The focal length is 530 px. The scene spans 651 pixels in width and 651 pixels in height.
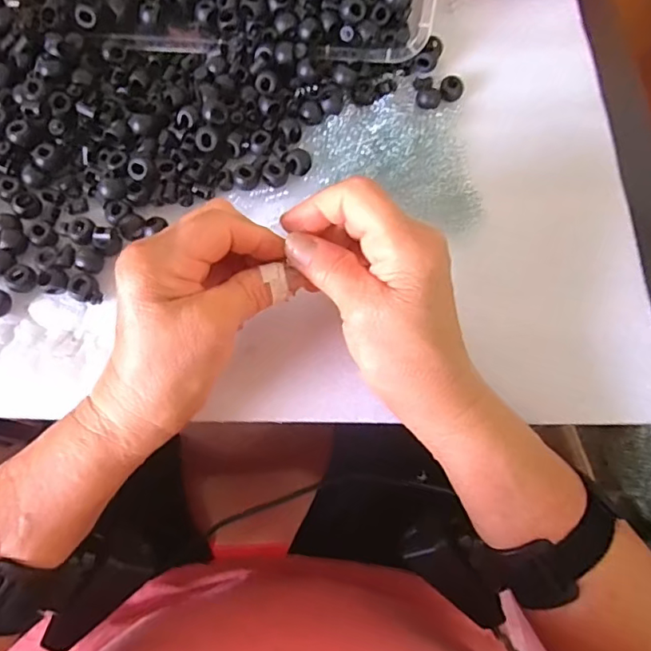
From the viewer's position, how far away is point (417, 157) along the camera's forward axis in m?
0.361

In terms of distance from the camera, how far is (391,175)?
358mm

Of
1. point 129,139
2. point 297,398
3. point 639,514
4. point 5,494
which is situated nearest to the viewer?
point 5,494

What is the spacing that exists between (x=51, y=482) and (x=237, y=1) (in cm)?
33.1

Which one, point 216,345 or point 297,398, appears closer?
point 216,345

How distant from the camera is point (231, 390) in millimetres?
324

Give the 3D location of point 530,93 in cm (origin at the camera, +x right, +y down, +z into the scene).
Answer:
(15.1, -17.0, 39.1)

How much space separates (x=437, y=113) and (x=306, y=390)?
22.0 centimetres

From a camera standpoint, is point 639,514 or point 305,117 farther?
point 639,514

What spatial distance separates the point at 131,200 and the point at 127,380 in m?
0.150

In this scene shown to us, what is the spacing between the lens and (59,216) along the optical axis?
351 mm

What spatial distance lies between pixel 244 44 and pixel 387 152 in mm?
127

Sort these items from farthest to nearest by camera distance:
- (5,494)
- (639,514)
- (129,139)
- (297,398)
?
(639,514) → (129,139) → (297,398) → (5,494)

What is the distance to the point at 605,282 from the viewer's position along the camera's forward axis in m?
0.328

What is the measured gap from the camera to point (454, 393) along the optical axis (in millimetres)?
253

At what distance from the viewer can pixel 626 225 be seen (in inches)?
13.41

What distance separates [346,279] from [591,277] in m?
0.173

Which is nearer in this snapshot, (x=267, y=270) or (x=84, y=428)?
(x=84, y=428)

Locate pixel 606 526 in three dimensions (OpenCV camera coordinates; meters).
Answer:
(0.143, 0.103, 0.272)

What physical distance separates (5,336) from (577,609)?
359 millimetres

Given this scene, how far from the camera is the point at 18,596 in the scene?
253 millimetres

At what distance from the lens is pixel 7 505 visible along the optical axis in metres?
0.246

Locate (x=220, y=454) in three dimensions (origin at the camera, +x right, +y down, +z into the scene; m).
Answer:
(-0.216, 0.266, 1.097)
